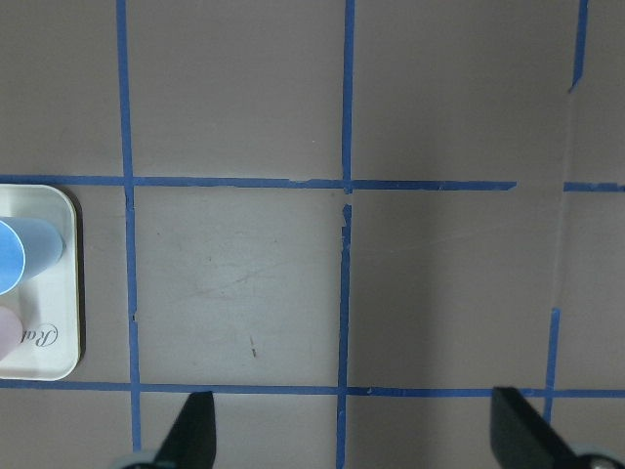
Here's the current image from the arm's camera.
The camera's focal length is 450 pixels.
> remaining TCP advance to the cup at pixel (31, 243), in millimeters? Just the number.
281
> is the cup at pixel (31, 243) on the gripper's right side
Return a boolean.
False
